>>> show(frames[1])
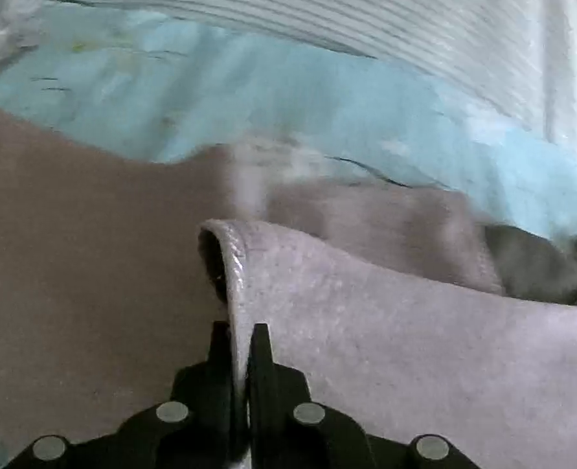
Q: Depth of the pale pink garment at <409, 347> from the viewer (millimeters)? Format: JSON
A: {"estimate_mm": 169}
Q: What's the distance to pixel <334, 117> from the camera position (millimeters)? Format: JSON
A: {"estimate_mm": 284}
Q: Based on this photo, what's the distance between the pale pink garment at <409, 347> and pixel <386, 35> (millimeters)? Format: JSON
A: {"estimate_mm": 280}
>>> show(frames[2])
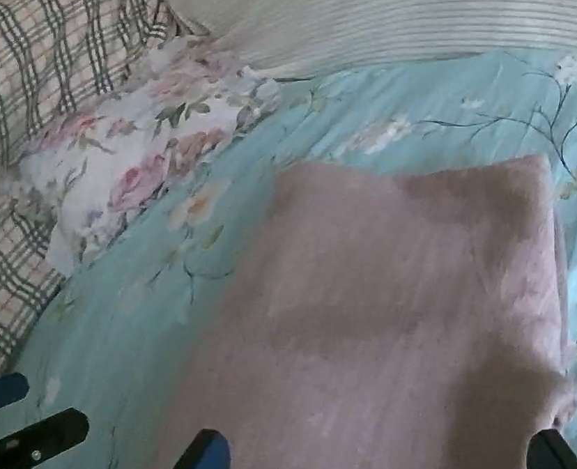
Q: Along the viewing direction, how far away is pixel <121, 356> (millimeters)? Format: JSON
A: {"estimate_mm": 370}
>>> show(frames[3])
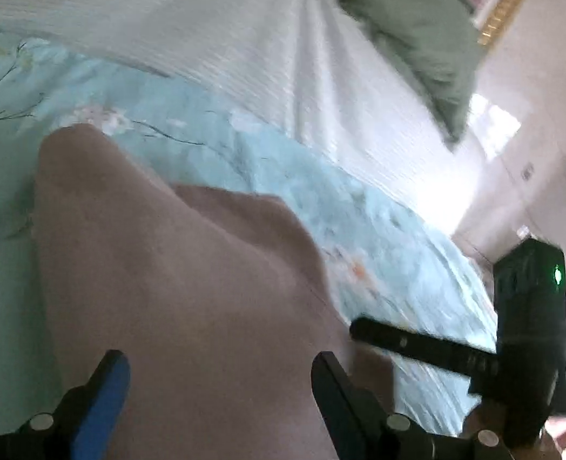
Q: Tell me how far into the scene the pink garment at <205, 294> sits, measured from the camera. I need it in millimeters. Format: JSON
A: {"estimate_mm": 178}
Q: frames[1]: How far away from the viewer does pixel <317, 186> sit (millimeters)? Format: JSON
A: {"estimate_mm": 243}
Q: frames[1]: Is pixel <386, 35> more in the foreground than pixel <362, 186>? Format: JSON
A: {"estimate": false}
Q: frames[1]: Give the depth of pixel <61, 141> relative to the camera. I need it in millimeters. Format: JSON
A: {"estimate_mm": 208}
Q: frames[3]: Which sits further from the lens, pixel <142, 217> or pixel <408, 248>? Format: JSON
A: {"estimate": "pixel <408, 248>"}
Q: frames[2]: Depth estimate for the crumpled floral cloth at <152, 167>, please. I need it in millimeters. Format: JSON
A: {"estimate_mm": 608}
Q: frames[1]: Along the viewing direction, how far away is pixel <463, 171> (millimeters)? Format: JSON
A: {"estimate_mm": 296}
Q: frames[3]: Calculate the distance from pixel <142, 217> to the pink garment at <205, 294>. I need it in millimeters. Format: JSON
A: {"estimate_mm": 58}
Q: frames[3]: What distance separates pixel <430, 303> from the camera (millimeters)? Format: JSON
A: {"estimate_mm": 507}
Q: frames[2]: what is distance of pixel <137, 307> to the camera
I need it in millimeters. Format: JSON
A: {"estimate_mm": 419}
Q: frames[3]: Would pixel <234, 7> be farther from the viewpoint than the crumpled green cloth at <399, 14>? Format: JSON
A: {"estimate": false}
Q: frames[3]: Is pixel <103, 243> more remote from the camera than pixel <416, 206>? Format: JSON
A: {"estimate": false}
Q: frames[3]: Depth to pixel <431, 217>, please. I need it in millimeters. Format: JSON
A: {"estimate_mm": 909}
